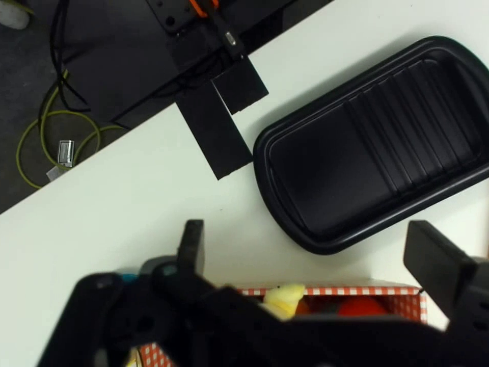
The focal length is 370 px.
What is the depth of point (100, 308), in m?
0.097
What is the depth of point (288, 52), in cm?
42.4
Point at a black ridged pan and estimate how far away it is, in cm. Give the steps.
Pixel: (402, 136)
Edges: (350, 80), (415, 212)
Size in pixels = sqrt((415 - 350)**2 + (212 - 80)**2) = 147 px
Actual size ~ 15.2 cm
Depth = focal length * actual size / size in pixels = 370 * 15.2 / 147 = 38.3 cm
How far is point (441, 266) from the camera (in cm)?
13.2
